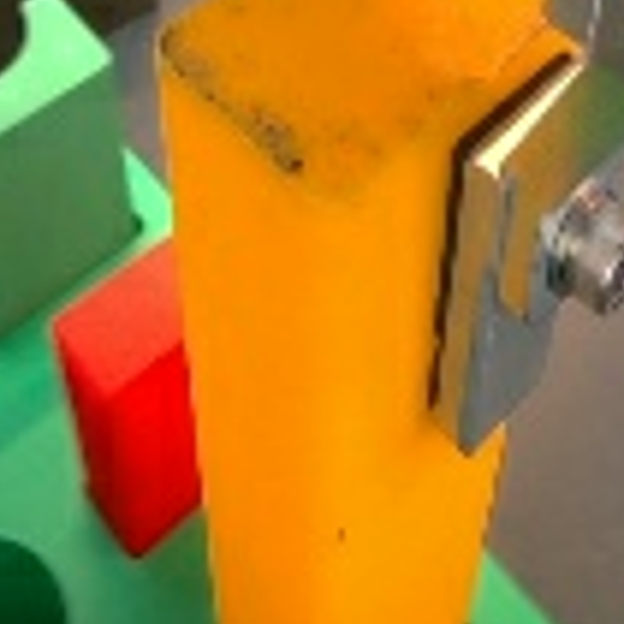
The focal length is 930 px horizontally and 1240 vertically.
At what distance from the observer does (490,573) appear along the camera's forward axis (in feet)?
0.820

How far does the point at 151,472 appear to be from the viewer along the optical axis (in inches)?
9.29

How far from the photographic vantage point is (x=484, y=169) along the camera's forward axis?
4.36 inches

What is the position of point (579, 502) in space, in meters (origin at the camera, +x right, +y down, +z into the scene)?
(0.094, 0.050, 0.322)

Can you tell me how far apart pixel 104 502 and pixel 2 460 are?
38mm

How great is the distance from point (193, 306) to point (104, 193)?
0.538 feet

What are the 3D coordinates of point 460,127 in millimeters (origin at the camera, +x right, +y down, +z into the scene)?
(18, -16, 116)

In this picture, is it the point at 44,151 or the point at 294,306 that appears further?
the point at 44,151

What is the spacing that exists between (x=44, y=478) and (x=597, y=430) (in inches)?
7.71

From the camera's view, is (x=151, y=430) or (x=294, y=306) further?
(x=151, y=430)

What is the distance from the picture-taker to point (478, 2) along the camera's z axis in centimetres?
12.4

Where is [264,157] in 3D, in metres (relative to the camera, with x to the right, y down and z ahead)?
(-0.005, -0.013, 0.110)

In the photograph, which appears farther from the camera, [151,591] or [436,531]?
[151,591]

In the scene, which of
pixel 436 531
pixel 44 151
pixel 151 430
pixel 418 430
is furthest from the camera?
pixel 44 151

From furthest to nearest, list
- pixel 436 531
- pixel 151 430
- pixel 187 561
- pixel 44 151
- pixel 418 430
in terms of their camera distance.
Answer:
1. pixel 44 151
2. pixel 187 561
3. pixel 151 430
4. pixel 436 531
5. pixel 418 430

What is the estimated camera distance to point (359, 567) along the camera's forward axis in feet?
0.503

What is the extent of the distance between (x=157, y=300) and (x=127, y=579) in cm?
6.0

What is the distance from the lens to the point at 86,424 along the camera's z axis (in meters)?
0.233

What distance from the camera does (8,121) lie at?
0.862 feet

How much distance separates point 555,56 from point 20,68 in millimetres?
192

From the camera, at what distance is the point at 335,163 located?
0.108 m

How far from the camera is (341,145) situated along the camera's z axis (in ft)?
0.360

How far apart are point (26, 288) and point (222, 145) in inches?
7.44
